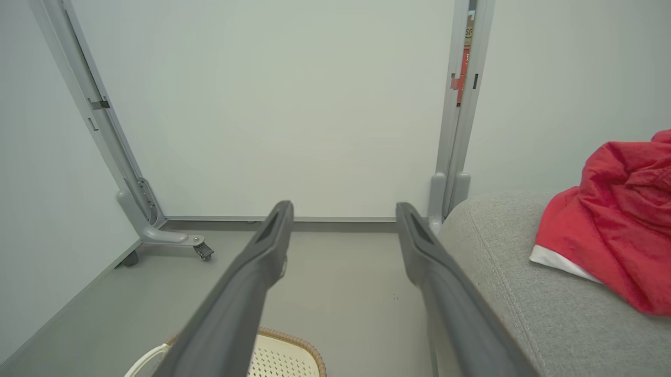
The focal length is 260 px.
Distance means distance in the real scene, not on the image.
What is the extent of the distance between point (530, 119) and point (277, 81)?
65.3cm

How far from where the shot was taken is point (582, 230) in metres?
0.260

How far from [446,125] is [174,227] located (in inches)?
39.45

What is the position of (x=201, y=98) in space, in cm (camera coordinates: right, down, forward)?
(-37.3, -25.2, 70.3)

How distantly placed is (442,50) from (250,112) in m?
0.513

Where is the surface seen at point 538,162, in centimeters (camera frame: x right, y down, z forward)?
(55.3, -7.3, 68.7)

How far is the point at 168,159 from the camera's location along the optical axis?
81.0 centimetres

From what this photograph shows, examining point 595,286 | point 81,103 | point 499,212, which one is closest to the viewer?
point 595,286

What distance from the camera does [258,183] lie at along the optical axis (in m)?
0.817

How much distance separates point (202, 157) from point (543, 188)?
3.333 feet

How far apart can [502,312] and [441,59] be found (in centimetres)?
55.7

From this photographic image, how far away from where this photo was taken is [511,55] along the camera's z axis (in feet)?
1.899

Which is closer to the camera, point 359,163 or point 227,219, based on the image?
point 359,163

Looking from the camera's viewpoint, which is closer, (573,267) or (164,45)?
(573,267)

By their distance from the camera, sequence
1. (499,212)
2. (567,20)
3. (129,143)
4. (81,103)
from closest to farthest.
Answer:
(499,212), (567,20), (81,103), (129,143)

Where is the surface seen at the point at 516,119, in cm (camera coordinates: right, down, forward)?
(46.2, -17.8, 64.3)

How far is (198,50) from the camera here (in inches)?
25.34

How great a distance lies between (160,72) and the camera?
0.679 m

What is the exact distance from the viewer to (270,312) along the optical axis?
25.14 inches

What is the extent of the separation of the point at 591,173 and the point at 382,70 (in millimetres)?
479

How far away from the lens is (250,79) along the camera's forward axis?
2.187 feet

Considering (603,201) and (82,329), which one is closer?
(603,201)

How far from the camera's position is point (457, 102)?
651 millimetres
